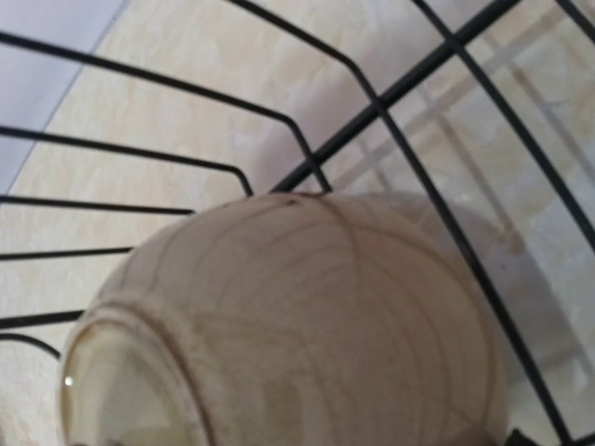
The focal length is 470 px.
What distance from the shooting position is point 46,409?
0.317 m

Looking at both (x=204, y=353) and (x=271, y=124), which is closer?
(x=204, y=353)

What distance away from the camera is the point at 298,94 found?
174 millimetres

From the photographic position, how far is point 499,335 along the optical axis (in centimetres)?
12.2

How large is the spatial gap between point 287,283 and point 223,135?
133 mm

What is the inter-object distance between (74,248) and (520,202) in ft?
0.868

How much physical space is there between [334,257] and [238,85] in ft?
0.430

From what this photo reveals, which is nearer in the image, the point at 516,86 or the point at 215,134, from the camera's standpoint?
the point at 516,86

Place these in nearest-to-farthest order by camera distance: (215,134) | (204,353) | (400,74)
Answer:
(204,353), (400,74), (215,134)

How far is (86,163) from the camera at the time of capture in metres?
0.285

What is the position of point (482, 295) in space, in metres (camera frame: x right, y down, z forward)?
(0.052, 0.020, 0.124)

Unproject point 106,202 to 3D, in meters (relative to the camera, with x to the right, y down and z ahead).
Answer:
(-0.108, -0.012, 0.265)

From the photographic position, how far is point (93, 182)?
277 mm

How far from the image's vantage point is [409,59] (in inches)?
5.73

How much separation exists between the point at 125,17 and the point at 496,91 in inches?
9.48

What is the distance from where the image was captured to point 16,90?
334 millimetres

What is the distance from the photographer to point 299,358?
0.241 ft
